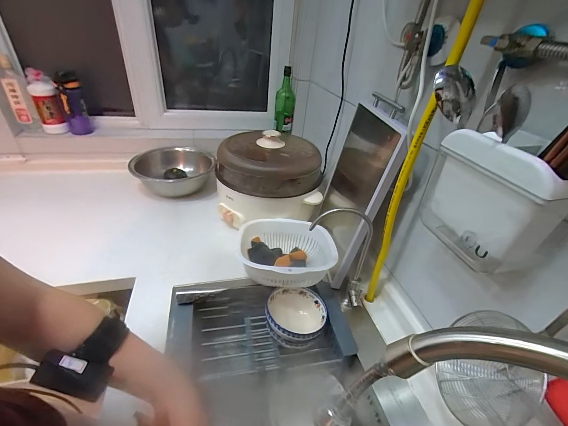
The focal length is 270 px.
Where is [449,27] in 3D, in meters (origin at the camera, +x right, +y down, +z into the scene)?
(0.270, -0.303, 0.438)

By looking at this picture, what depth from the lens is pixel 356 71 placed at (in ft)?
2.39

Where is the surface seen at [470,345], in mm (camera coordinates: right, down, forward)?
(140, 100, 201)

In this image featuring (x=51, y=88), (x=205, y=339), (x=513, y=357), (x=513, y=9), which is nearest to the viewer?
(x=513, y=357)

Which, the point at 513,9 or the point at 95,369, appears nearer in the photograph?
the point at 95,369

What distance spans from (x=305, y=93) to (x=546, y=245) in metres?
0.90

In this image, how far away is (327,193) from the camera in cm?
85.5

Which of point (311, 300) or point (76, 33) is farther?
point (76, 33)

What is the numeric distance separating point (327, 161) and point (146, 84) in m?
0.75

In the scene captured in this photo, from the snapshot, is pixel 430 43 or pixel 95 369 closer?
pixel 95 369

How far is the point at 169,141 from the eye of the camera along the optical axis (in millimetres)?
1067

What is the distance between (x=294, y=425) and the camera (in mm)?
534

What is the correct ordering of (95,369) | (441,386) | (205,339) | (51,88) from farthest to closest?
(51,88) > (205,339) > (441,386) > (95,369)

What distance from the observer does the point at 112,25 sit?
898 mm

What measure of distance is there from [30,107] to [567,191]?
4.419 ft

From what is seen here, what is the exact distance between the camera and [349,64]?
2.431 ft

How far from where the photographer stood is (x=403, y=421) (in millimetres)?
495

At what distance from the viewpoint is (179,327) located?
0.58 meters

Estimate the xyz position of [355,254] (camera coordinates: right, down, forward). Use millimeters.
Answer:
(166, 98, 625)

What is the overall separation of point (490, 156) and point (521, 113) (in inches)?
2.06

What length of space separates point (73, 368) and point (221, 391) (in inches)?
14.75

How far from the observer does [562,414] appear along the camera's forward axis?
0.977ft

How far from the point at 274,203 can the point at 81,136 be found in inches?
31.60
